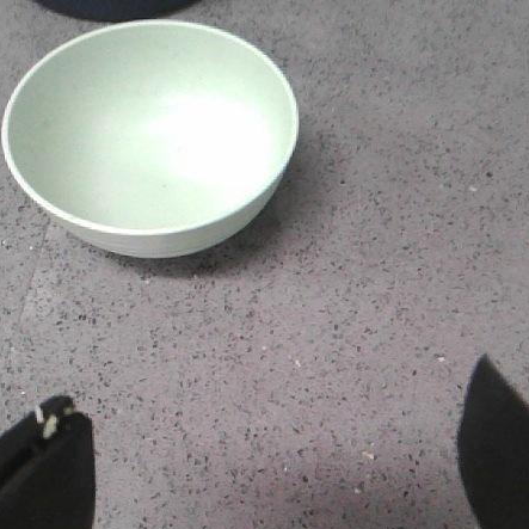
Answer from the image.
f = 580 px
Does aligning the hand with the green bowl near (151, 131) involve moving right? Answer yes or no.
no
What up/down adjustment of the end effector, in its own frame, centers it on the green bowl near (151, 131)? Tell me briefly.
Looks like 1.2 inches up.
